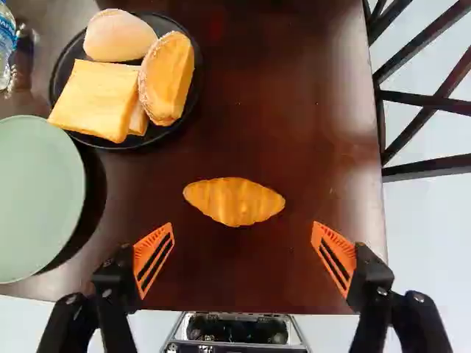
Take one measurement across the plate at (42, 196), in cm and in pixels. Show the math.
Physical size ≈ 22.5 cm
Opposite edges: (42, 118), (42, 268)
Size in pixels = 268 − 118 = 150 px
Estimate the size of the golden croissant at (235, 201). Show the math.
Physical size ≈ 11.9 cm
Opposite edges: (191, 184), (271, 216)
Size in pixels = √((271 − 191)² + (216 − 184)²) = 86 px
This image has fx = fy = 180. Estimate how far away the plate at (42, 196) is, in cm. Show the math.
Depth = focal length × physical size ÷ size in pixels = 180 × 22.5 ÷ 150 = 27.0 cm
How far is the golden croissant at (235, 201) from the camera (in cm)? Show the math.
Depth = focal length × physical size ÷ size in pixels = 180 × 11.9 ÷ 86 = 24.9 cm
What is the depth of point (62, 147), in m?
0.263
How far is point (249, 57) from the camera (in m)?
0.306
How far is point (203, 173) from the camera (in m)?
0.277
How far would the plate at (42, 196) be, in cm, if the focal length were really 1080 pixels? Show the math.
Depth = focal length × physical size ÷ size in pixels = 1080 × 22.5 ÷ 150 = 162.0 cm
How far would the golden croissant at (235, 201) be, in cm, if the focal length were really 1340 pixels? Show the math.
Depth = focal length × physical size ÷ size in pixels = 1340 × 11.9 ÷ 86 = 185.4 cm
